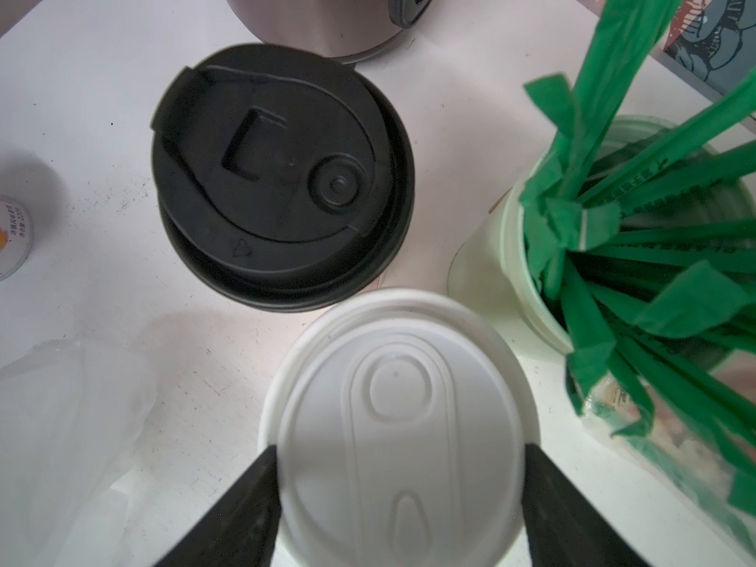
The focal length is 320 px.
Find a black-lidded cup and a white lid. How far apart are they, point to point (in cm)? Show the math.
Black-lidded cup: at (283, 160), depth ≈ 9.9 cm
White lid: at (400, 435), depth ≈ 8.8 cm
Offset in the image plane ≈ 8.3 cm
Depth offset = 9.9 - 8.8 = 1.1 cm
Straight-line distance = √(offset in the image plane² + depth offset²) = √(8.3² + 1.1²) = 8.4 cm
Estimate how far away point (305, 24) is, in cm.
24.2
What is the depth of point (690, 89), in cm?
32.2
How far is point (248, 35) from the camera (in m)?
0.306
